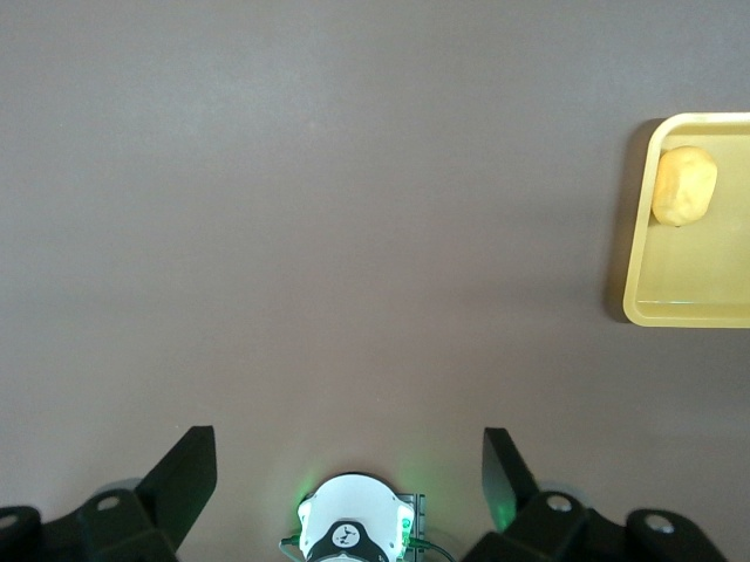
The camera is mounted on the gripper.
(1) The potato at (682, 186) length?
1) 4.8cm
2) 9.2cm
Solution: 2) 9.2cm
